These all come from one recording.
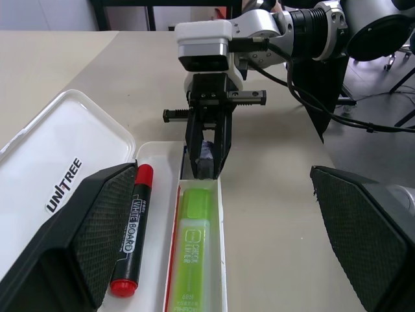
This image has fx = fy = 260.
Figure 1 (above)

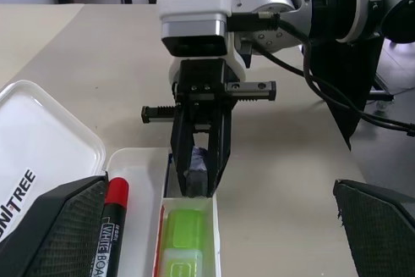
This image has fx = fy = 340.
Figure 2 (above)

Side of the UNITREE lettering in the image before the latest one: left.
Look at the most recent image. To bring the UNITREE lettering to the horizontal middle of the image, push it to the right.
